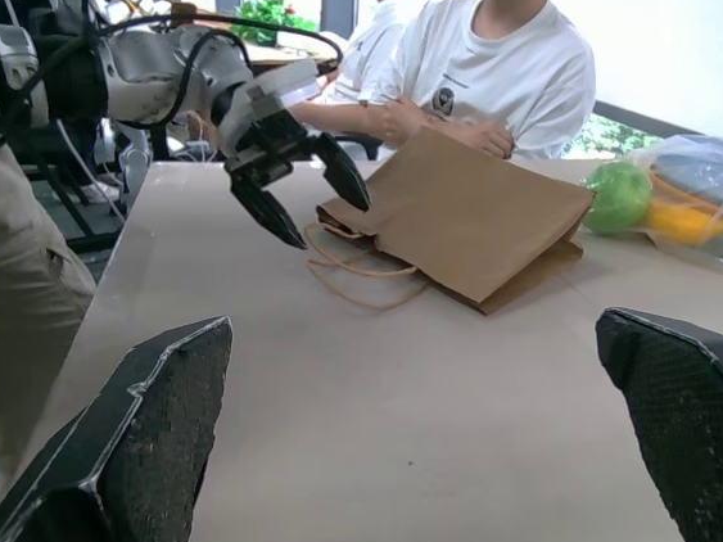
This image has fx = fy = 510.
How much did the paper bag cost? Can't tell from the photo.
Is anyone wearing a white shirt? Yes, a person behind the table is wearing a white shirt.
Need depth of pixel (638, 411) from the camera. Measure in mm. No need to be exact. 90 mm.
How far apart, point to point, are pixel (383, 385) and the bag @ (479, 215) (mm)? No need to be exact. 210 mm.
What depth does the camera see pixel (35, 120) at (mm)? No need to be exact. 332 mm.
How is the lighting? Bright, with a washed-out background.
